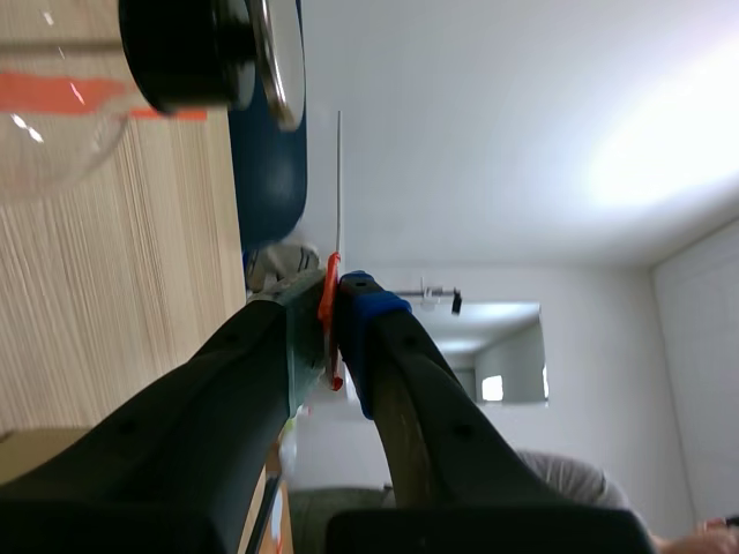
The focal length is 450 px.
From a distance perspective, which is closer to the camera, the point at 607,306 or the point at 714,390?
the point at 714,390

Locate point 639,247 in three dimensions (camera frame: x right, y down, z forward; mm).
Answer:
(1388, -141, 2364)

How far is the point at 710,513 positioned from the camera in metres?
2.151

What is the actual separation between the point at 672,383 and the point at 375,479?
168.0cm

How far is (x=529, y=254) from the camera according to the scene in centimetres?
248.3

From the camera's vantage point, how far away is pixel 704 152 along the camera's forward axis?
61.42 inches

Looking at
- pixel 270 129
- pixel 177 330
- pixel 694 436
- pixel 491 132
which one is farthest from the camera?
pixel 694 436

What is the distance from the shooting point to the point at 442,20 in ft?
3.583

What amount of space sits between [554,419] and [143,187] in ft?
8.393

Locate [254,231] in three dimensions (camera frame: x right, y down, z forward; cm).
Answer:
(-15.4, -5.4, 56.9)

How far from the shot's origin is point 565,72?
123.5 centimetres

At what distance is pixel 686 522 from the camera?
226.0 centimetres

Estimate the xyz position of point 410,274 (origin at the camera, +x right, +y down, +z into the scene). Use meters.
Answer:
(0.204, -0.001, 2.726)

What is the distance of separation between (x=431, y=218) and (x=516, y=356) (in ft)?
3.920

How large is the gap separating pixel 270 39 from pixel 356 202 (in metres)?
1.843

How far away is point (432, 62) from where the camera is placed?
3.979 ft

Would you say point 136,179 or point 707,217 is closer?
point 136,179

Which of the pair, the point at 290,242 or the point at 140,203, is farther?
the point at 290,242

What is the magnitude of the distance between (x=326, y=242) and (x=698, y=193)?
166.5cm

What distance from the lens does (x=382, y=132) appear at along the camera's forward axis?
1.484 m

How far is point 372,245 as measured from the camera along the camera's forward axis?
237.4 centimetres

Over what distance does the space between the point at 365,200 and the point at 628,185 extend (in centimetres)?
105.6

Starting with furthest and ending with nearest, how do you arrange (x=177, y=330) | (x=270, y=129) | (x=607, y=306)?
1. (x=607, y=306)
2. (x=270, y=129)
3. (x=177, y=330)
